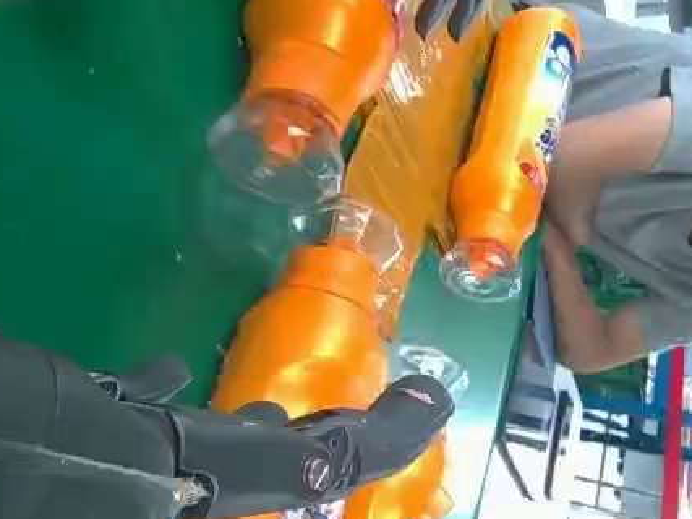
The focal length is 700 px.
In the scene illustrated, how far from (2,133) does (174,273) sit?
0.347 feet

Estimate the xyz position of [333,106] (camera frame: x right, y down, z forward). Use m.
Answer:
(-0.006, -0.068, 0.310)

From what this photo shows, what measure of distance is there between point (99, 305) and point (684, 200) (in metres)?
0.756

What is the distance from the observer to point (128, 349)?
293 millimetres

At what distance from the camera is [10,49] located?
9.11 inches

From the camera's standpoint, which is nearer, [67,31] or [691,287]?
[67,31]

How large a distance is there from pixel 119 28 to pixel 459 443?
522 millimetres

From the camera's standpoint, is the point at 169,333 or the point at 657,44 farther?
the point at 657,44

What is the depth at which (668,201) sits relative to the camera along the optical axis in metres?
0.855

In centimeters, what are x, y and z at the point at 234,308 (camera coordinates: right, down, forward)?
(-5.8, 2.5, 35.6)

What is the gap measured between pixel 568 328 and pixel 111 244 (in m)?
0.877

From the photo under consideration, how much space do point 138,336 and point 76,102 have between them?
102 mm

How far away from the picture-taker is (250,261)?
1.199 ft

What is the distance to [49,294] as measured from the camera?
25.4 centimetres

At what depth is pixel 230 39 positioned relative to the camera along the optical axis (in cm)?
33.9

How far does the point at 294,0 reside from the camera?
0.317 m

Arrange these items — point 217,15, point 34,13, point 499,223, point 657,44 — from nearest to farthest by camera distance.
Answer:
1. point 34,13
2. point 217,15
3. point 499,223
4. point 657,44

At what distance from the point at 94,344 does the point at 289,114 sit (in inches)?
4.92

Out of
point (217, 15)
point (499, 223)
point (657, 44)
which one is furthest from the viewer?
point (657, 44)

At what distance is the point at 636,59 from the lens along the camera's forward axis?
86.6cm

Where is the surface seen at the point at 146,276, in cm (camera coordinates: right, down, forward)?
(-8.7, 0.7, 30.0)

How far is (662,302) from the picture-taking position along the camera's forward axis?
98.1 cm

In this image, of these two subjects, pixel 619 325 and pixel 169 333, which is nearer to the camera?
pixel 169 333
